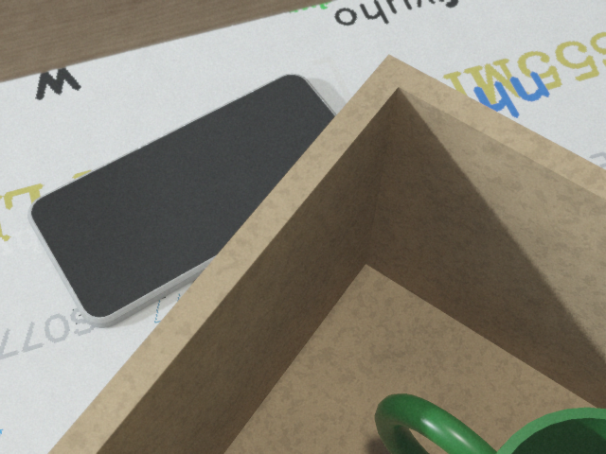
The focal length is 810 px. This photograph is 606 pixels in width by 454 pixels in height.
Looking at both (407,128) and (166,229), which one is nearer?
(407,128)

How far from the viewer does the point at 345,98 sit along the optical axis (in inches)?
15.15

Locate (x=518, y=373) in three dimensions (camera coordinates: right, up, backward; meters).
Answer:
(0.084, -0.057, -0.317)

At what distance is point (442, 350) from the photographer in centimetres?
32.1

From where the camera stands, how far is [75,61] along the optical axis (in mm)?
1589

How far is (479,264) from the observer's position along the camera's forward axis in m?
0.28

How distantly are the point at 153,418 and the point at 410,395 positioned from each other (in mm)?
81

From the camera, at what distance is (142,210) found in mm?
344

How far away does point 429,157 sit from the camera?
9.99 inches

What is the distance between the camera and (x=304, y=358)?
1.045ft

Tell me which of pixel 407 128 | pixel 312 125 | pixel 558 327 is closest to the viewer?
pixel 407 128

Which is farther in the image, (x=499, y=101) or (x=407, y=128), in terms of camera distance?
(x=499, y=101)

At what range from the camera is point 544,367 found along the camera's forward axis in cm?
31.2

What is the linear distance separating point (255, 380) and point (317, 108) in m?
0.14

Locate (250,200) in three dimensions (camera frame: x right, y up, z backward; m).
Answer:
(-0.023, 0.011, -0.347)

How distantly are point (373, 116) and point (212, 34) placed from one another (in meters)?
0.20

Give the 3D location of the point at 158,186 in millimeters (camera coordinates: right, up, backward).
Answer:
(-63, 17, -350)

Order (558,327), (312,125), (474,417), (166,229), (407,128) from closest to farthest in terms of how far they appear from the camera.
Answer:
(407,128) < (558,327) < (474,417) < (166,229) < (312,125)

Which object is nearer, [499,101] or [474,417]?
[474,417]

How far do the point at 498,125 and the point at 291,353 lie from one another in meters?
0.12

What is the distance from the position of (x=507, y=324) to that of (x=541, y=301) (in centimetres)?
3.0

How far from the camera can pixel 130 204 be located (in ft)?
1.13

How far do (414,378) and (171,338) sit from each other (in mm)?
143
